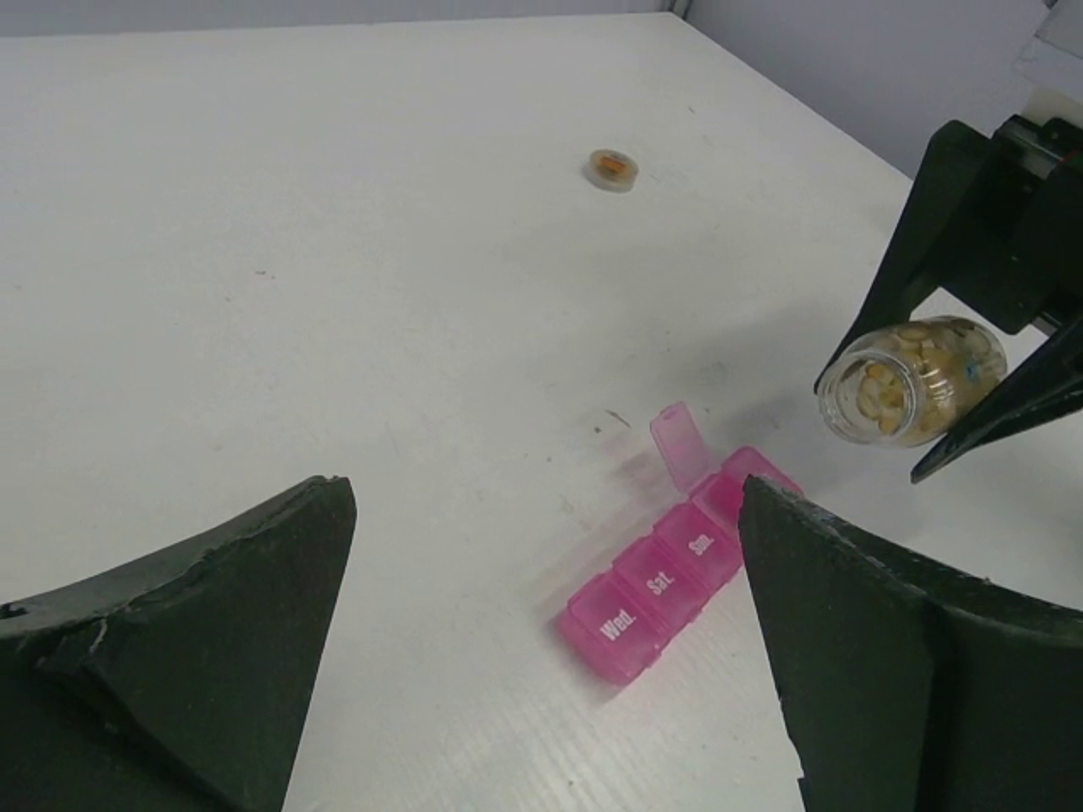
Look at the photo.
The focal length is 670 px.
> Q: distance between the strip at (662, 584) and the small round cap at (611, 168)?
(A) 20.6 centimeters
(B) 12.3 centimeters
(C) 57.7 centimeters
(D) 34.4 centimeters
(D)
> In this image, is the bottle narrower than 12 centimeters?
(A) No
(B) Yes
(B)
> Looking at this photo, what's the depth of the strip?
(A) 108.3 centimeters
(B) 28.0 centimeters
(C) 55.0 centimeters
(B)
